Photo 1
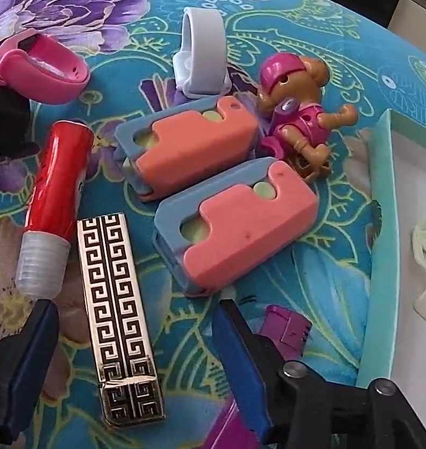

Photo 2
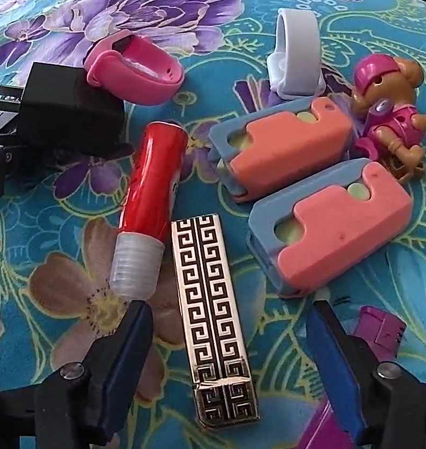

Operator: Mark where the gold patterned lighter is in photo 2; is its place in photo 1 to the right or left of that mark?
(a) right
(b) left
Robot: b
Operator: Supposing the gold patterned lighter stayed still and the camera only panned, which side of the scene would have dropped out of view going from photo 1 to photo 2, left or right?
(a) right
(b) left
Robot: a
